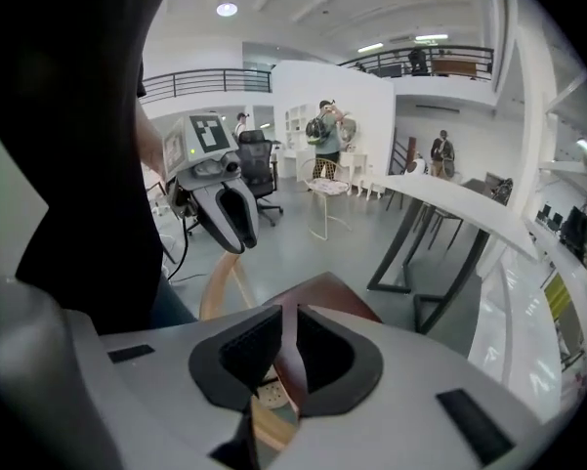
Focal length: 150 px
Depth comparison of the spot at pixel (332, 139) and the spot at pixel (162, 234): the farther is the spot at pixel (332, 139).
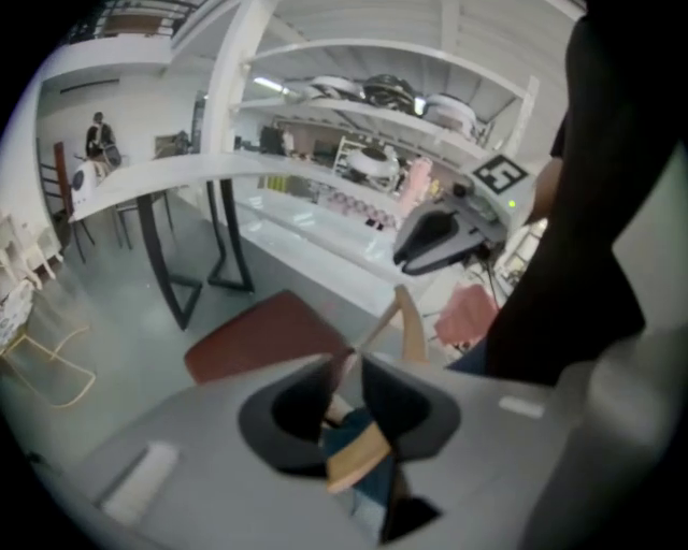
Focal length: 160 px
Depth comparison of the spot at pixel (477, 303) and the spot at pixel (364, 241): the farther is the spot at pixel (364, 241).
